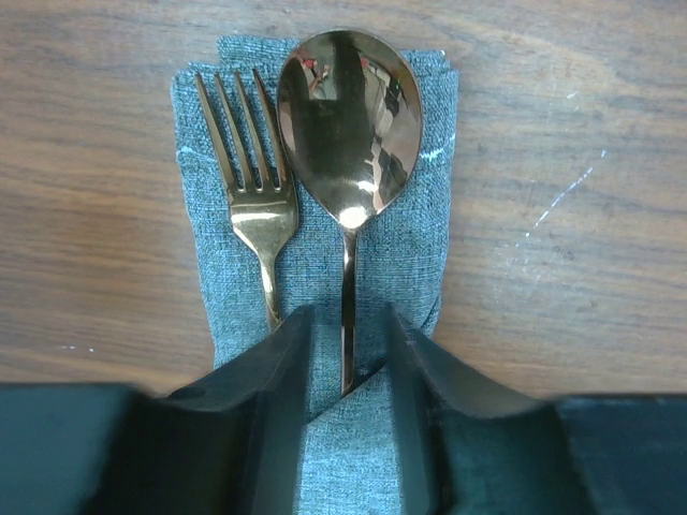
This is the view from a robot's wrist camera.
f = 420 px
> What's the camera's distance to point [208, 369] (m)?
0.198m
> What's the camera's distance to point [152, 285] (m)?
0.186m
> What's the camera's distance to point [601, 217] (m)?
0.155m
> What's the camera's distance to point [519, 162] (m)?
0.152m
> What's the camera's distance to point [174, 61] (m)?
0.153m
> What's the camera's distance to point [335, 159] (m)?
0.115m
